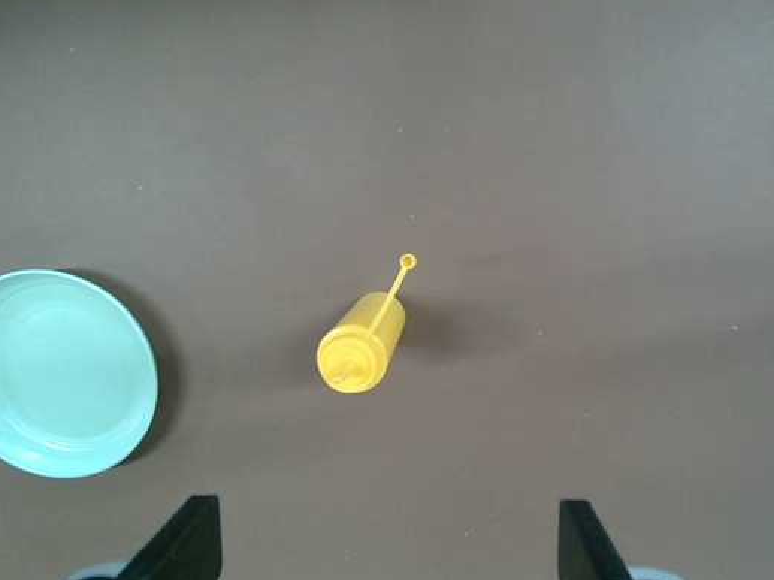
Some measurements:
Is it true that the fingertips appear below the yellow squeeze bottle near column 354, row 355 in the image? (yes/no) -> Yes.
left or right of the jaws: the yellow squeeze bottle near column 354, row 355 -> Left.
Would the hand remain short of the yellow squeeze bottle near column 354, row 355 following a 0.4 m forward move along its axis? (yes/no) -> No.
